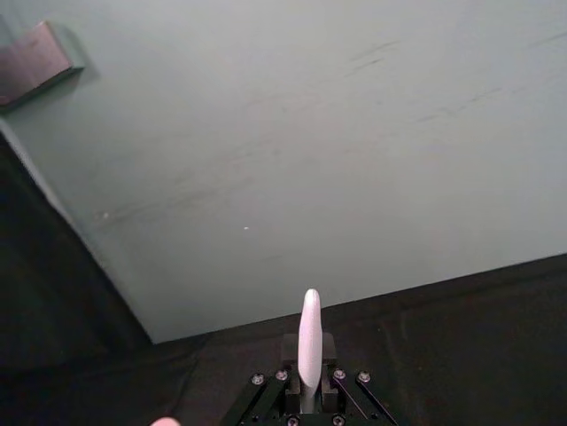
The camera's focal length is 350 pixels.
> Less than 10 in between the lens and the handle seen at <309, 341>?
Yes
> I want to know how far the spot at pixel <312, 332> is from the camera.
144 mm
